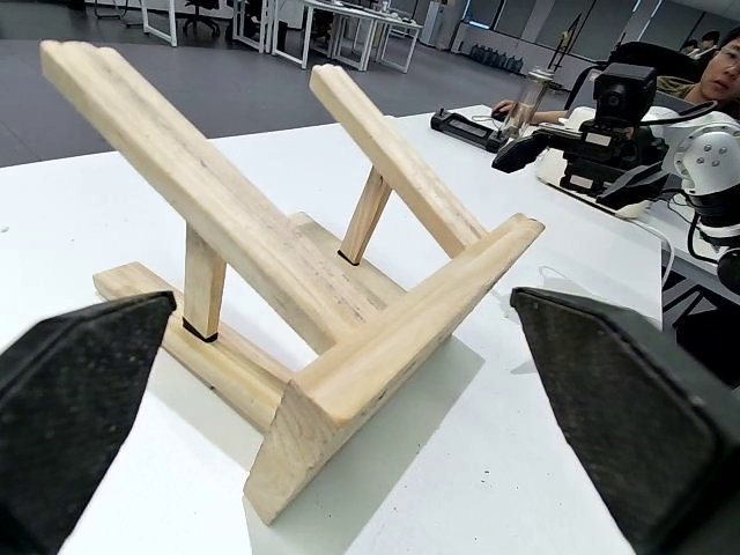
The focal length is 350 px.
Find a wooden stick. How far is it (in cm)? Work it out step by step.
Position in the image: (437, 208)
Edge pixels: (377, 169), (407, 143)
Apparent size = sqrt((407 - 377)**2 + (169 - 143)**2) = 40 px
Physical size ~ 3.1 cm
Depth = focal length * physical size / apparent size = 350 * 3.1 / 40 = 27.1 cm
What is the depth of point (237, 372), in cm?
24.3
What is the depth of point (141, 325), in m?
0.08
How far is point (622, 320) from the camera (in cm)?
6.3
